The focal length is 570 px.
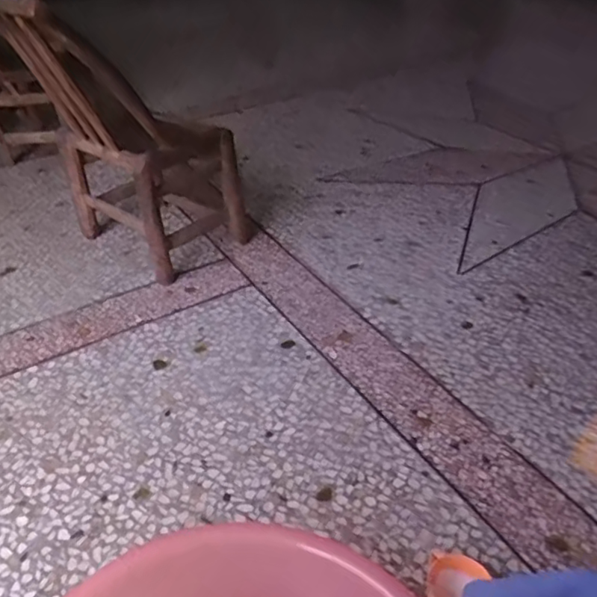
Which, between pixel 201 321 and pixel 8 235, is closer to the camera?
pixel 201 321

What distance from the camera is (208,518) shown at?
87.9cm

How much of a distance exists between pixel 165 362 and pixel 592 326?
894 millimetres

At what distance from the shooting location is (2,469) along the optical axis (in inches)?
37.53

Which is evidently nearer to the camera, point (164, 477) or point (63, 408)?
point (164, 477)

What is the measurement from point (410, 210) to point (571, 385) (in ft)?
2.275

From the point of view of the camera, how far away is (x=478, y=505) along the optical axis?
90.2cm

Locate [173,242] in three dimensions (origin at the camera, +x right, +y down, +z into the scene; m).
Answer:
(-0.306, -0.137, 1.387)

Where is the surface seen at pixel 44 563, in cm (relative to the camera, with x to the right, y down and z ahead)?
(-38.1, 39.8, 81.6)

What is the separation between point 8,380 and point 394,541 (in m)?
0.822

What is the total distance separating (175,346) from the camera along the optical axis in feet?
3.971

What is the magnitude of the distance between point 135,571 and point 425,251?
1.068 metres

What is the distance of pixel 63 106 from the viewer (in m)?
1.286

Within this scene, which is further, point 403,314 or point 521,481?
point 403,314

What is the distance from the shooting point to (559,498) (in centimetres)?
91.2

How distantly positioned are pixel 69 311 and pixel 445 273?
90.3 centimetres

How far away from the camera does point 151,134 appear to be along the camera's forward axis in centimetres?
121.6

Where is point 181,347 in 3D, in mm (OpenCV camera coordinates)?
(-251, 105, 1211)

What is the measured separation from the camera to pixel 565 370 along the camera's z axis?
113.1cm

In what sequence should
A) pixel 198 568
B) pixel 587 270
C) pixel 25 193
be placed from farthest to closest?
pixel 25 193 > pixel 587 270 > pixel 198 568

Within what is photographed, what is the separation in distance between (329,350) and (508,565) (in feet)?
1.723

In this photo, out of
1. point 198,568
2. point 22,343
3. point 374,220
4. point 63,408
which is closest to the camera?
point 198,568

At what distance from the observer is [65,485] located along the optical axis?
3.042 ft
